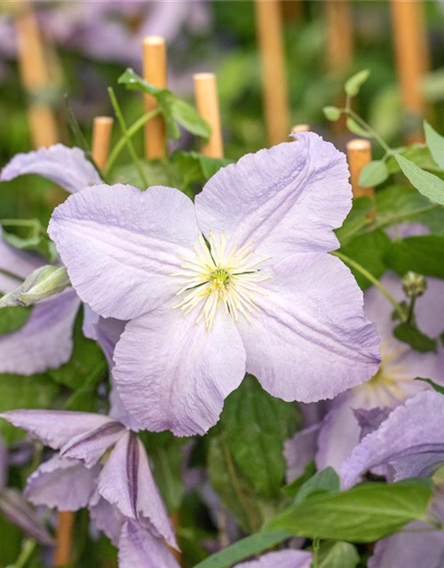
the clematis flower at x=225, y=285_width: 9.0 centimeters.
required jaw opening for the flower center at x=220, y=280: 3.0 centimeters.
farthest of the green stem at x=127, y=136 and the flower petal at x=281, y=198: The green stem.
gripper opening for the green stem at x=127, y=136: 0.2 centimeters.
